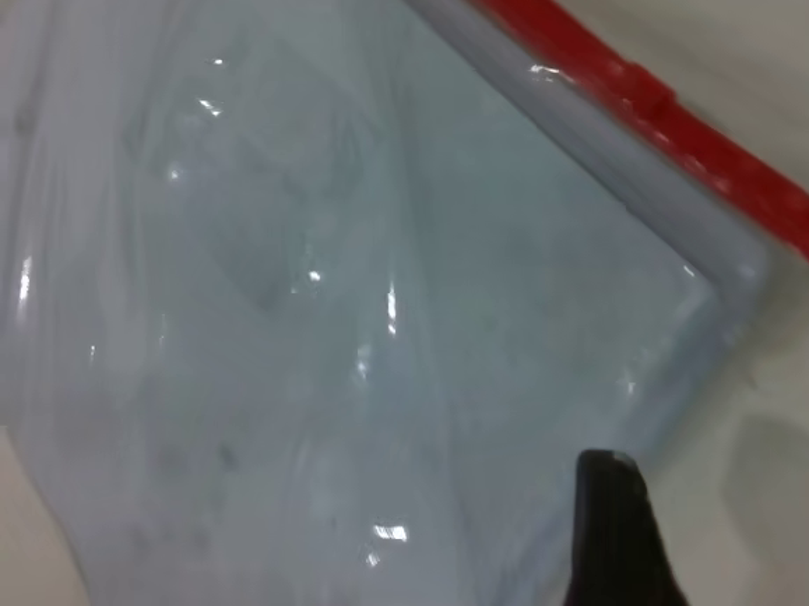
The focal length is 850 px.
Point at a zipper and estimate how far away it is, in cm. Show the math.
Location: (629, 90)
Edges: (612, 110), (643, 69)
Apparent size = √((643 - 612)² + (110 - 69)²) = 51 px
Real size ≈ 1.1 cm
Depth = focal length × real size / apparent size = 850 × 1.1 / 51 = 18.3 cm
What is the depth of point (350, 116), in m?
0.241
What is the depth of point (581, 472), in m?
0.116
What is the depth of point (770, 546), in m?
0.170
